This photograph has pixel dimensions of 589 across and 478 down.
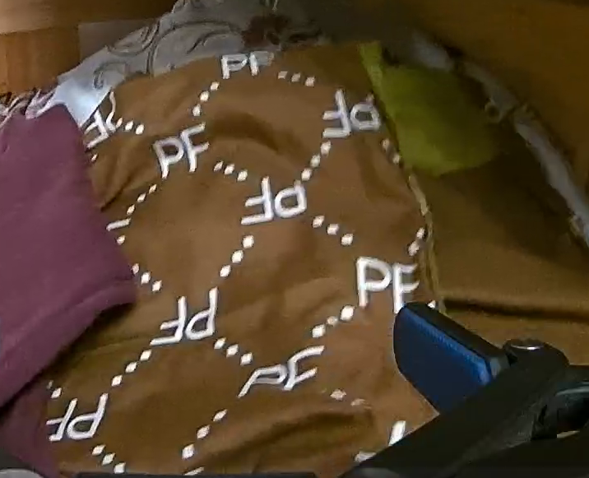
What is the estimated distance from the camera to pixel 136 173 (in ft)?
1.100

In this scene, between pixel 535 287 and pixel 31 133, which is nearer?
pixel 535 287

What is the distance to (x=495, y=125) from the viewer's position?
363 mm

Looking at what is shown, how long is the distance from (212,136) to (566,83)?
0.222 m

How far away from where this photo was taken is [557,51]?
1.145 feet

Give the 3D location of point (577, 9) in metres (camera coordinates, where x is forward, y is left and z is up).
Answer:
(0.325, -0.176, 0.130)

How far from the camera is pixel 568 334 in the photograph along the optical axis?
25.5 cm

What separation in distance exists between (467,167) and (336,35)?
0.421 ft

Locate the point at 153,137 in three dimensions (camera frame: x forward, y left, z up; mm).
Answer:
(331, 78, 56)

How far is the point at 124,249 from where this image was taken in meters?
0.313

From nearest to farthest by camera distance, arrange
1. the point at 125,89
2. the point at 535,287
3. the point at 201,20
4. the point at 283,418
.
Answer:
1. the point at 283,418
2. the point at 535,287
3. the point at 125,89
4. the point at 201,20

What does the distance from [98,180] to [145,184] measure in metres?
0.030

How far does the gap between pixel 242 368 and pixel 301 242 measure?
6.8 cm

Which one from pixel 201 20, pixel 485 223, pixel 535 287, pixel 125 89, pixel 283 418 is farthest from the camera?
pixel 201 20

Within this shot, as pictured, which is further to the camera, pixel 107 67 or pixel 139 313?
pixel 107 67

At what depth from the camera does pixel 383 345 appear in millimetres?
241

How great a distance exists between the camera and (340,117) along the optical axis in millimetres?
321

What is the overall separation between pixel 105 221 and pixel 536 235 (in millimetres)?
225

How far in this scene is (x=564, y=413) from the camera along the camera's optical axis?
3.46 inches

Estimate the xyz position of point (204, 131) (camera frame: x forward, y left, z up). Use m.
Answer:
(0.330, 0.049, 0.059)

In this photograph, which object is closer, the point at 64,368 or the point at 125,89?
the point at 64,368

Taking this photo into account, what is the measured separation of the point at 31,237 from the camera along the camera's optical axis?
297mm

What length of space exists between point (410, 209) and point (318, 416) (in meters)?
0.124
